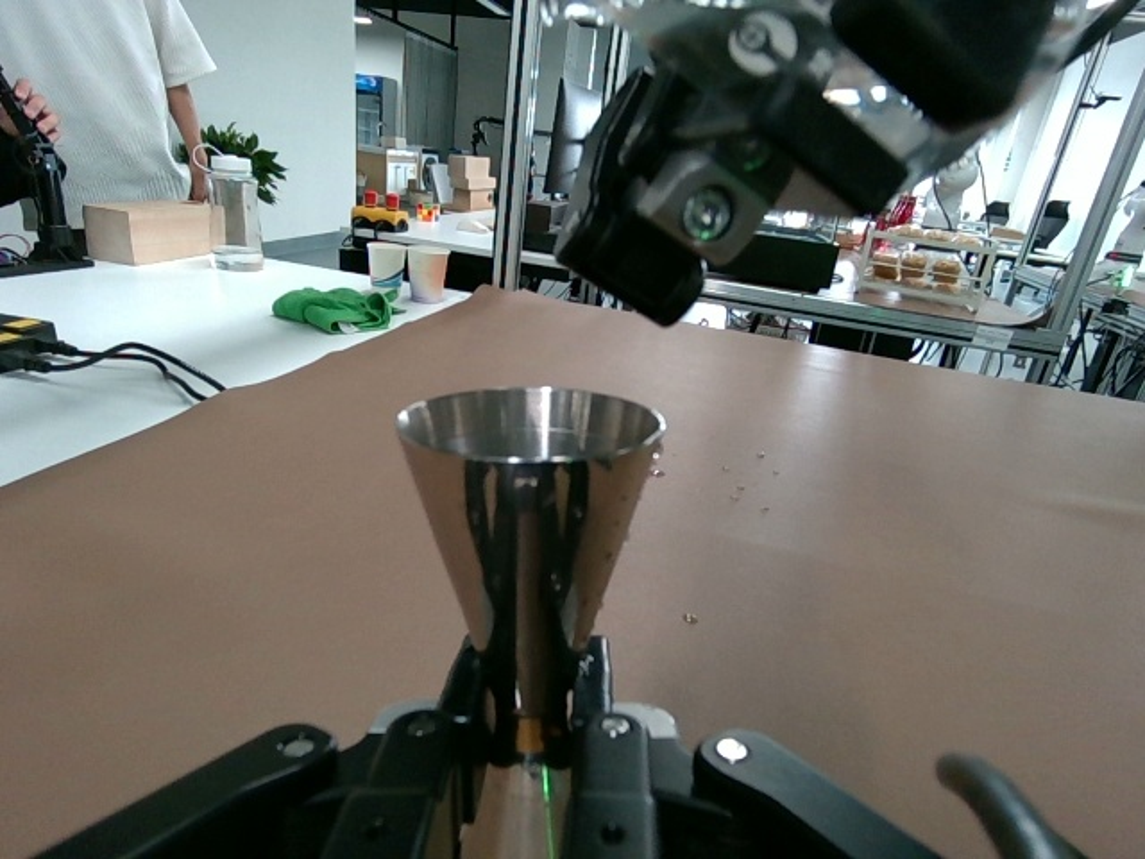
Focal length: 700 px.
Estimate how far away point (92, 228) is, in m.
1.200
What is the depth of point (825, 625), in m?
0.442
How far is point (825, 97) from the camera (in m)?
0.163
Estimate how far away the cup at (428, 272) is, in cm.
118.4
